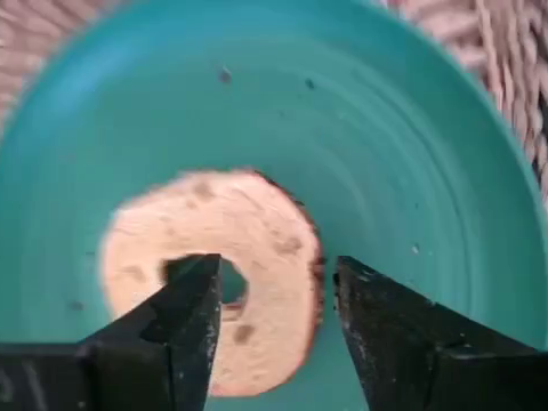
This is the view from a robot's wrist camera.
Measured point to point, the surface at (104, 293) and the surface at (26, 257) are 4.9 centimeters apart.
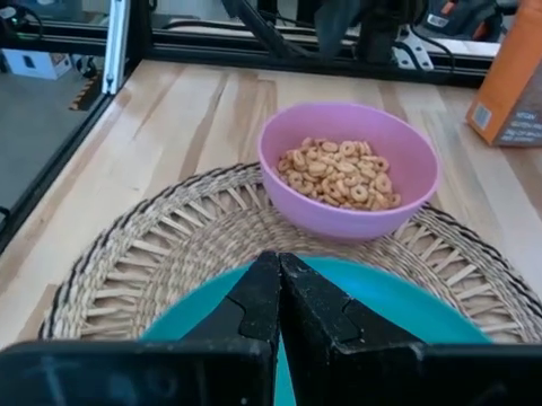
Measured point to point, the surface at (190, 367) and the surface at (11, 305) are 30.8 centimeters apart.
